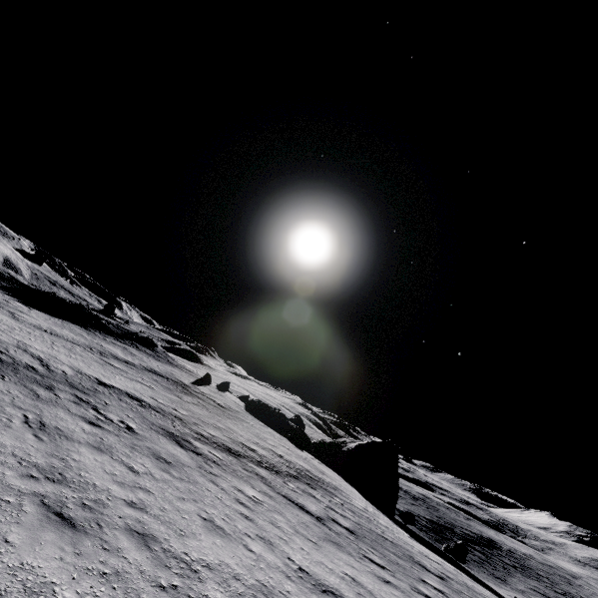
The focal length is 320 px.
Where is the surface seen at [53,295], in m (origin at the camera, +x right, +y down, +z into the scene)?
(-33.74, -0.45, 44.18)

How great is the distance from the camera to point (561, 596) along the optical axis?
4801cm

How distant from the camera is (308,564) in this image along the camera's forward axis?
957 cm

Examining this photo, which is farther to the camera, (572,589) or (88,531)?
(572,589)

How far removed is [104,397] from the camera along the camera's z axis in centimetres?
1573

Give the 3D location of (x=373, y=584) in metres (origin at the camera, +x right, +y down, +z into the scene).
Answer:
(2.45, 9.36, 10.45)

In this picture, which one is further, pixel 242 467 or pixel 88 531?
pixel 242 467

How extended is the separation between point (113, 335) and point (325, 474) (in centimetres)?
3205

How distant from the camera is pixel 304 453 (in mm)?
31611

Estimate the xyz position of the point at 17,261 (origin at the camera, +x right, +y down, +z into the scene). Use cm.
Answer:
(-4892, -647, 5591)

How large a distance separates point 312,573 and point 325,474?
1889 centimetres

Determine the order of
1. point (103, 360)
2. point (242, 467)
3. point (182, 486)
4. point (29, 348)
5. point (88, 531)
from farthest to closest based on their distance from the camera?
point (103, 360) > point (29, 348) > point (242, 467) > point (182, 486) > point (88, 531)

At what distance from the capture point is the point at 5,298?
3194 centimetres

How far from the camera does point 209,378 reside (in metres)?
42.9

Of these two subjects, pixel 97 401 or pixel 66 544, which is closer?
pixel 66 544

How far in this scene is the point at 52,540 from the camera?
5.65 metres

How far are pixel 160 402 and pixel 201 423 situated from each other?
3016 millimetres

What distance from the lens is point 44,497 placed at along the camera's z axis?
662 cm

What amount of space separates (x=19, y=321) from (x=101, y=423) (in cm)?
1756

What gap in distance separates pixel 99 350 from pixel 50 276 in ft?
169

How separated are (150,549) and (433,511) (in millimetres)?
74958

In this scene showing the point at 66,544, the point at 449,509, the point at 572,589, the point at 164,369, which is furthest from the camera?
the point at 449,509

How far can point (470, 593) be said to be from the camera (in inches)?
566
